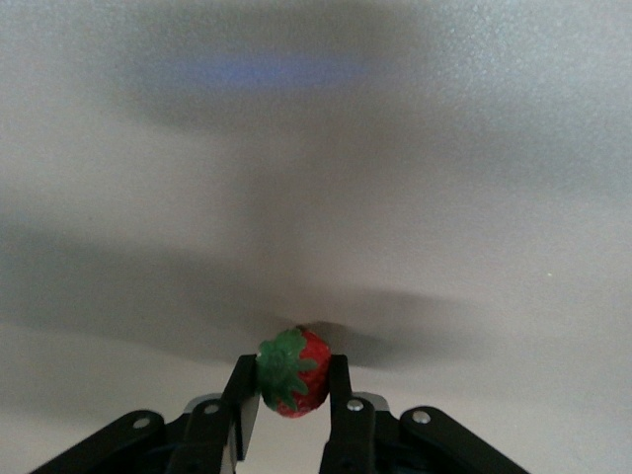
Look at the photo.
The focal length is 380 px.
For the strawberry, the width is 1.1in.
